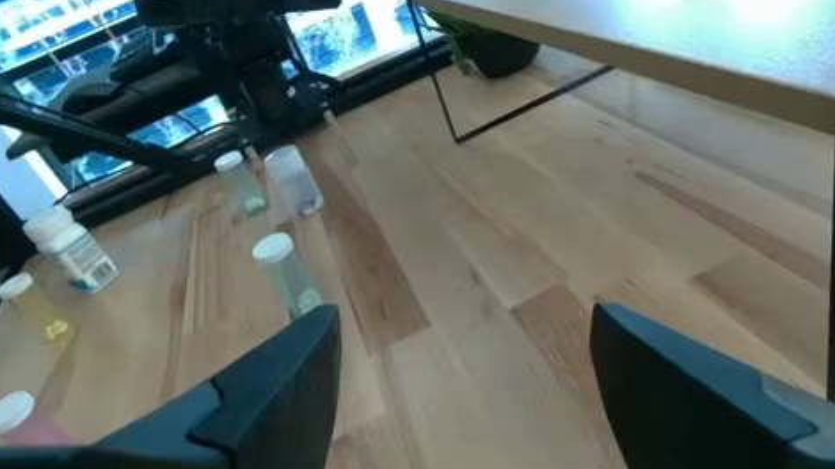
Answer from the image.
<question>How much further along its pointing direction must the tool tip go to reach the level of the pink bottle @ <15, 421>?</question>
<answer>167 millimetres</answer>
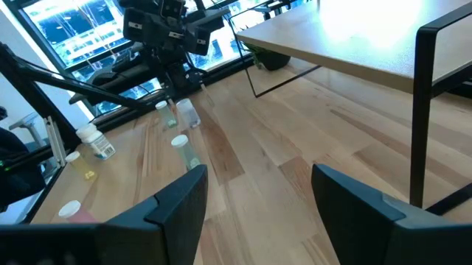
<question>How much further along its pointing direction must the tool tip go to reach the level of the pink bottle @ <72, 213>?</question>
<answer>167 millimetres</answer>
